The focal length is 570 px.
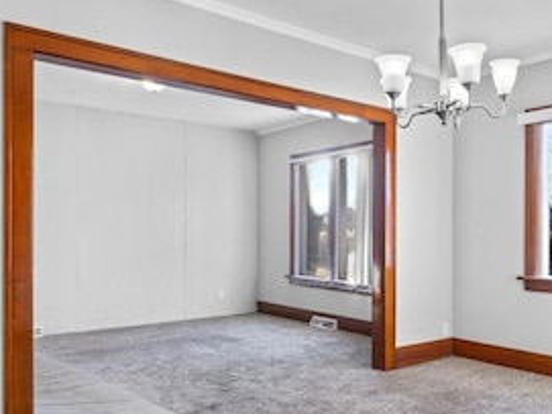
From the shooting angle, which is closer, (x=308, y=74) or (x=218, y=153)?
(x=308, y=74)

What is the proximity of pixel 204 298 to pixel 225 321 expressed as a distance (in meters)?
0.50

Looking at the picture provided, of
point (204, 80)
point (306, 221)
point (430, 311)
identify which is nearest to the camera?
point (204, 80)

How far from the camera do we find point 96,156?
289 inches

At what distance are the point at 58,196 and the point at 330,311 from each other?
3315 mm

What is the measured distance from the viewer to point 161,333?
22.4ft

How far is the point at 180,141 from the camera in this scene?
7.84 m

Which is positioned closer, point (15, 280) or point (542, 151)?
point (15, 280)

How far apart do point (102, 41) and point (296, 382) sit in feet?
8.70

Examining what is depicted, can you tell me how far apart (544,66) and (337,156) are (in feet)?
10.1

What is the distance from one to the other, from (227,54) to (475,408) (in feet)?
9.28

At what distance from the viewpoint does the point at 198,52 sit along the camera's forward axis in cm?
387

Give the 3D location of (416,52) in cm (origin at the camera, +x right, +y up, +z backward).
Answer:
(115, 125, -457)

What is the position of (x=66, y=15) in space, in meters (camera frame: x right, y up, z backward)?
(-1.07, 1.02, -3.48)

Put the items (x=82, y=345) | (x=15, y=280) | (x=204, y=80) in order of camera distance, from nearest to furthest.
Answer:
1. (x=15, y=280)
2. (x=204, y=80)
3. (x=82, y=345)

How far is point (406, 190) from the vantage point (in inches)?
188

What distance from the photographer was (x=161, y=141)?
772 cm

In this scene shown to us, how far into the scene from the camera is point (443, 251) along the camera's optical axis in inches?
196

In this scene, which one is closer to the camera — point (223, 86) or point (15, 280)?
point (15, 280)

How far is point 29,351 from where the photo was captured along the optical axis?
332cm

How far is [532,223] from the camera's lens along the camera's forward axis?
434cm

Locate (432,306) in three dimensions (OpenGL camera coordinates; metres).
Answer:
(1.40, -0.89, -4.91)

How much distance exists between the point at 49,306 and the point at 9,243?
157 inches
